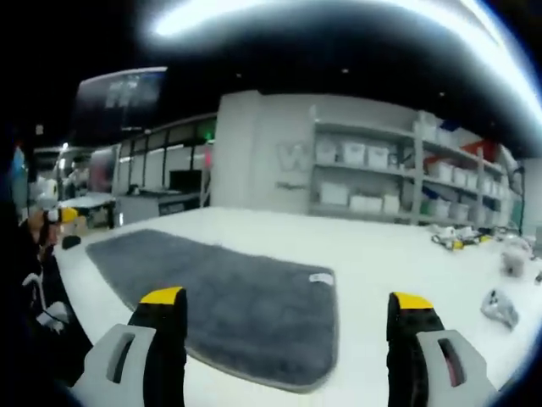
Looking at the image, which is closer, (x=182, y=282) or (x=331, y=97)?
(x=182, y=282)

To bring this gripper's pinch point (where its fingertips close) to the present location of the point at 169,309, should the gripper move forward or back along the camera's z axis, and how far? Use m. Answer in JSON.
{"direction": "back", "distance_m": 0.057}

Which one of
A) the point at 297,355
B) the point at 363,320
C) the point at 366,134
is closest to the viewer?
the point at 297,355

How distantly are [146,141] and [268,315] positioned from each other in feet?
18.872

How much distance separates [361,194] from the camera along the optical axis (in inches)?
105.63

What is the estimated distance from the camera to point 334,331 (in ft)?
0.693

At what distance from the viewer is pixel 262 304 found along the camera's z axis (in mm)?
274

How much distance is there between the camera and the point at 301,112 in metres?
2.689

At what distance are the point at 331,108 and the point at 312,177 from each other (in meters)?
1.341

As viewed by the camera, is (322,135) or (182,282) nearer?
(182,282)

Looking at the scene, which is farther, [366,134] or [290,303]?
[366,134]

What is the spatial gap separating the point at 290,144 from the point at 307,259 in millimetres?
2642

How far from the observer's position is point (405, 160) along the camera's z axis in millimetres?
2436

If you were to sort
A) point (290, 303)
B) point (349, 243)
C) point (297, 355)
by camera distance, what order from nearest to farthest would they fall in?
point (297, 355) → point (290, 303) → point (349, 243)

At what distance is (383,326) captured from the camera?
207 millimetres

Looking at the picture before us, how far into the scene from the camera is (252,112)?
2.727 m

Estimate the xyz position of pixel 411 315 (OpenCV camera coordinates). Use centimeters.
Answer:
(6.6, 5.3, 6.2)

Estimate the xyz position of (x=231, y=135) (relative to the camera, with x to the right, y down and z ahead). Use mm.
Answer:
(-872, -1328, 2819)

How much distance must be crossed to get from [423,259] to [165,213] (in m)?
2.719

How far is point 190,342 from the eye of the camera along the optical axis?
6.41 inches

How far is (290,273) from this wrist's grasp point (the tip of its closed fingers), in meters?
0.280

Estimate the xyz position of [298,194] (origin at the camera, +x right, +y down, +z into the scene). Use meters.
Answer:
(0.269, -0.284, 2.908)

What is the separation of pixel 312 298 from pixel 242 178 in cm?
279.0

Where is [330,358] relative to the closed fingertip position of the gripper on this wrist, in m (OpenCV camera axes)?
(0.048, 0.124, 0.033)

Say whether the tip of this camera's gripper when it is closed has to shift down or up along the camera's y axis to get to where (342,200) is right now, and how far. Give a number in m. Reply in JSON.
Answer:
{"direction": "up", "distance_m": 0.218}

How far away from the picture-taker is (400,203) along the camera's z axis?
252.6 cm

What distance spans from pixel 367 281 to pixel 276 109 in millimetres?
3094
